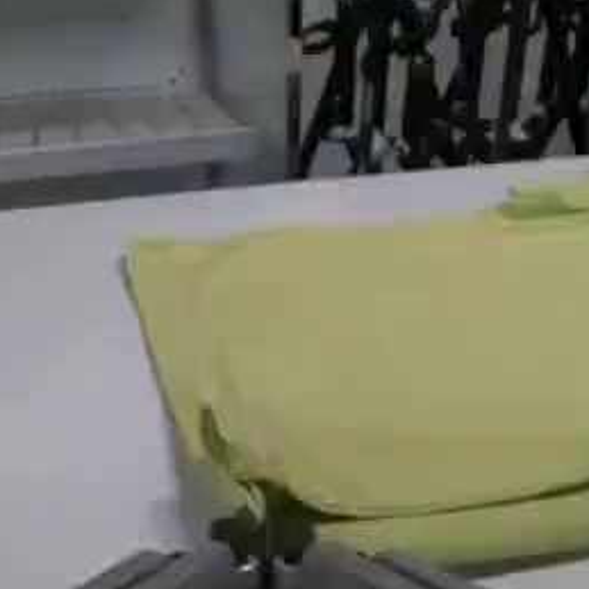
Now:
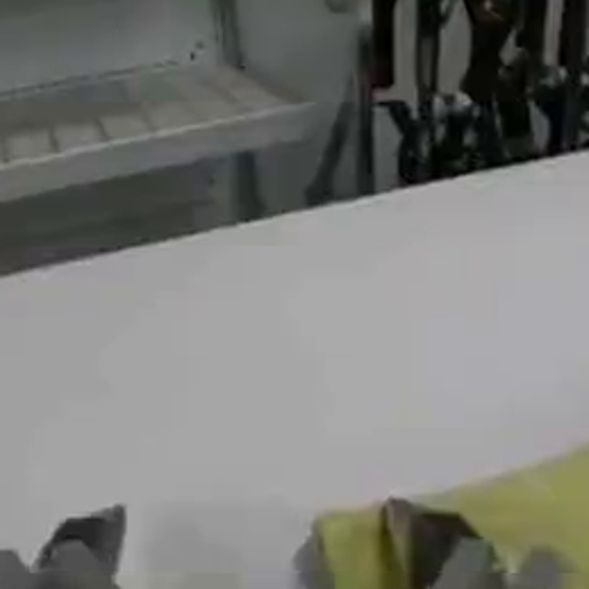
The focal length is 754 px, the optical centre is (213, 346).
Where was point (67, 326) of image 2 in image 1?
out of view
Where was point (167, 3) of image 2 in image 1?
[158, 35]
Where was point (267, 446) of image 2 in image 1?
[82, 310]
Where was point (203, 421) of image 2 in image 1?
[49, 296]
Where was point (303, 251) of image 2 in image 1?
[165, 213]
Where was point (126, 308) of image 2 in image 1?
[27, 235]
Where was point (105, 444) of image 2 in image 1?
out of view
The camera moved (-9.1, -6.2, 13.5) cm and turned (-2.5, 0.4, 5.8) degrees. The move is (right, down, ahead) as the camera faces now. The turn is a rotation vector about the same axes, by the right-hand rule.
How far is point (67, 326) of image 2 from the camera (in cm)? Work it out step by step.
Same point in image 1: out of view, so can't triangulate
Depth by eye ≈ 33.6 cm
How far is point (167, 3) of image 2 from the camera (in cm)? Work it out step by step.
Same point in image 1: (158, 35)
Lens distortion: small
With the camera's turn undone = (158, 35) rotated by (2.5, -0.4, -5.8) degrees = (118, 3)
Disparity in x = 118 − 167 = -49 px
Pixels from centre = 118 − 213 = -95 px
Depth = (focal length × move right − pixels from centre × move ahead) ÷ disparity = (754 × (-9.1) − (-95) × 13.5) ÷ (-49) = (-6861.4 − (-1282.5)) ÷ (-49) = -5578.9 ÷ (-49) = 113.9 cm
